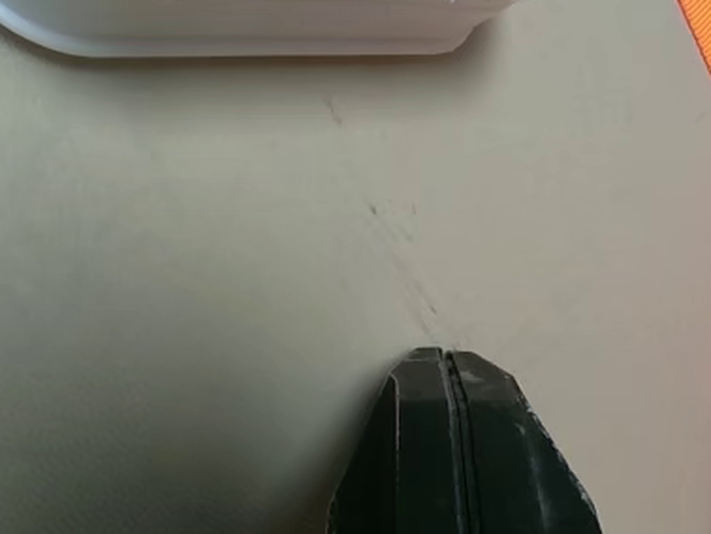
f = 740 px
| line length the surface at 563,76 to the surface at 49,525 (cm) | 12 |
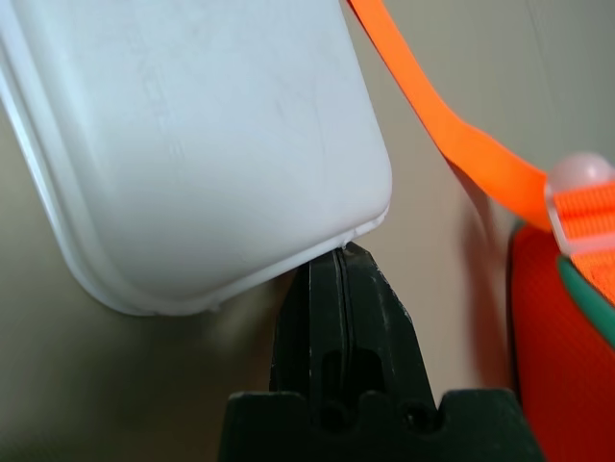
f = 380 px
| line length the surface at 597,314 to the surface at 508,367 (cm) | 9 |
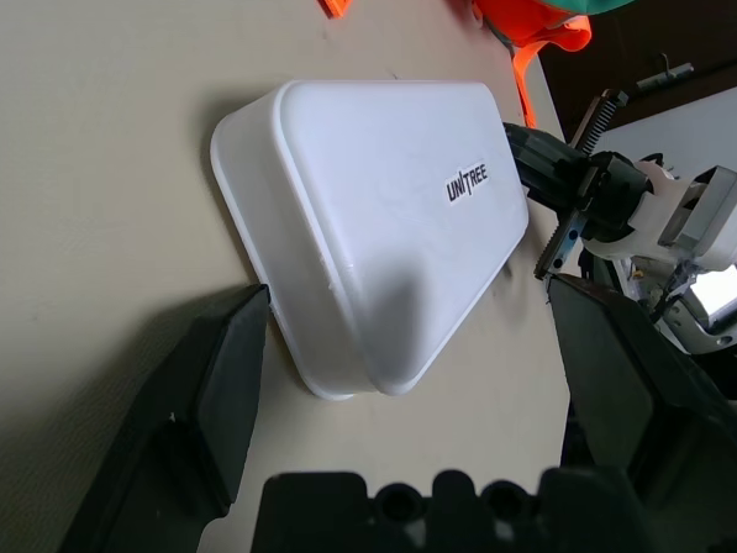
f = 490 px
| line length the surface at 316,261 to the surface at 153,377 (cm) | 5 |
